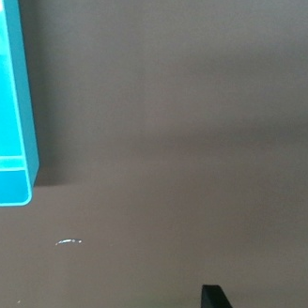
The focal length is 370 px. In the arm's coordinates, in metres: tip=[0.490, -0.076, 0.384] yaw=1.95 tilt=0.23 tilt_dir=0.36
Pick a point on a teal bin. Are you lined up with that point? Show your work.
Teal bin: at (17, 88)
Spot straight below the gripper: (111, 126)
Gap right in the picture ≈ -0.108 m
Gap up in the picture ≈ 0.066 m
Picture right, in the arm's axes = (cos(yaw), sin(yaw)) = (cos(1.95), sin(1.95)) = (-0.370, 0.929)
Picture up, in the arm's axes = (-sin(yaw), cos(yaw)) = (-0.929, -0.370)
Move = gap right × picture right + gap up × picture up = -0.108 × (-0.370, 0.929) + 0.066 × (-0.929, -0.370) = (-0.021, -0.125) m
Goal = tip + move = (0.490, -0.076) + (-0.021, -0.125) = (0.469, -0.201) m
Distance to move = √((-0.021)² + (-0.125)²) = 0.127 m
Lined up (within 0.02 m)? 0.127 ≥ 0.02, so no
